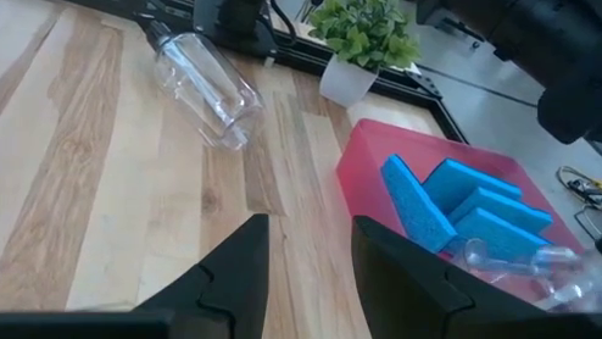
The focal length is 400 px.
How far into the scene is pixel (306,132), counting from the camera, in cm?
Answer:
50.7 cm.
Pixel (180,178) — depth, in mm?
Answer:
365 mm.
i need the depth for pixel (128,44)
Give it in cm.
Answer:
47.1 cm.
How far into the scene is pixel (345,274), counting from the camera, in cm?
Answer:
37.4 cm.
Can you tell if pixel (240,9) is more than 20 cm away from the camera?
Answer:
Yep.
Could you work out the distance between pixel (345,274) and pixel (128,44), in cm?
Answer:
37.0 cm.
